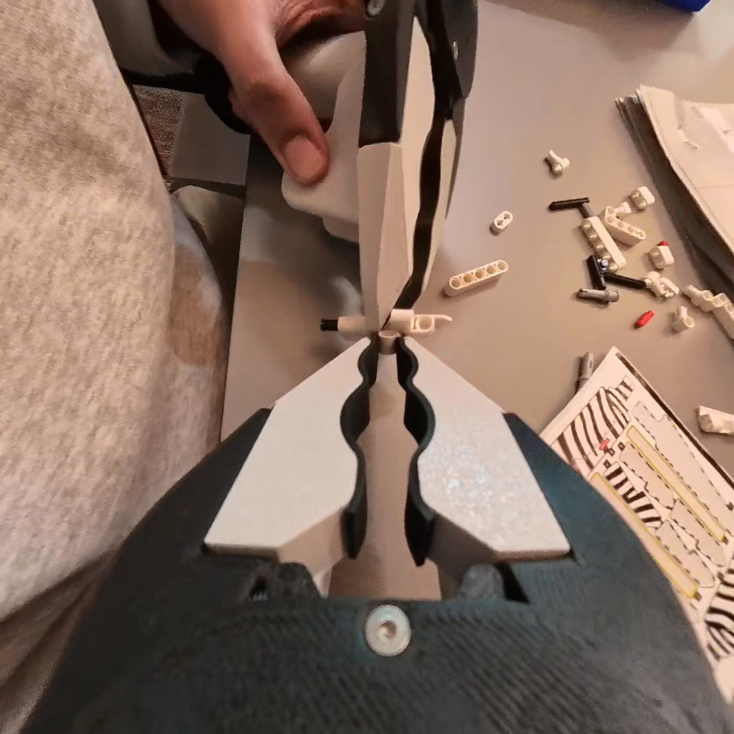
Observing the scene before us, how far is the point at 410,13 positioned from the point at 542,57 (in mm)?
246

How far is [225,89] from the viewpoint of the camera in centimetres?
18.3

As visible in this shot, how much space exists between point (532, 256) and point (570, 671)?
0.218 metres

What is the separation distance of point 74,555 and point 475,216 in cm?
23.4

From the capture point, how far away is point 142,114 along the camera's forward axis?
90.9 cm

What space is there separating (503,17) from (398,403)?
0.325 metres

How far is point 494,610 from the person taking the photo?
5.0 cm

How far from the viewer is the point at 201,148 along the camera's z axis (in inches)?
30.68

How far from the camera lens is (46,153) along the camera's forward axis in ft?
0.382

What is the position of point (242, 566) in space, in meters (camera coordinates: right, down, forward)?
(-0.020, 0.033, 0.062)

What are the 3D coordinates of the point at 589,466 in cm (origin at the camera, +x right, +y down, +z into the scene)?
(11.3, 5.0, 18.1)

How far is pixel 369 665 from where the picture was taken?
0.046m

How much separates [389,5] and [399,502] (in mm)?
172

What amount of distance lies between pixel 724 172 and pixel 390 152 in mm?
305

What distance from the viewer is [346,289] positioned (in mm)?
188

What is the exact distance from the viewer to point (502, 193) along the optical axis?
23.1 centimetres

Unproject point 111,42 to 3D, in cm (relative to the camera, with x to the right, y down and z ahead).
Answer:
(-11.2, -14.4, 17.7)

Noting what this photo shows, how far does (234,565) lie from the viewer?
62 mm
